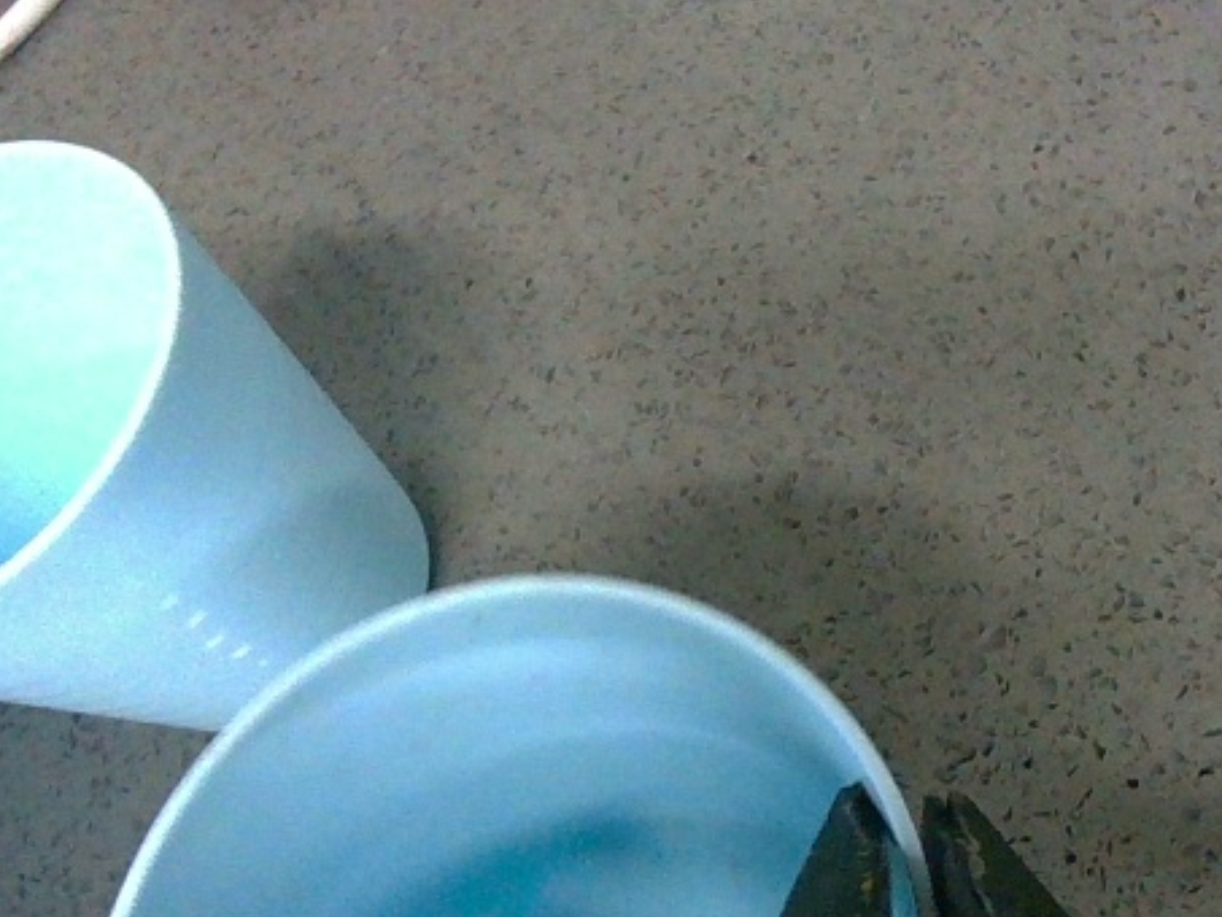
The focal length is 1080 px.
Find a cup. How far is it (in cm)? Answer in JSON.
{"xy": [446, 912], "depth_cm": 13.6}
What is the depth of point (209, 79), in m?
0.276
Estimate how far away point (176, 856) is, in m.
0.098
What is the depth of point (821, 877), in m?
0.084
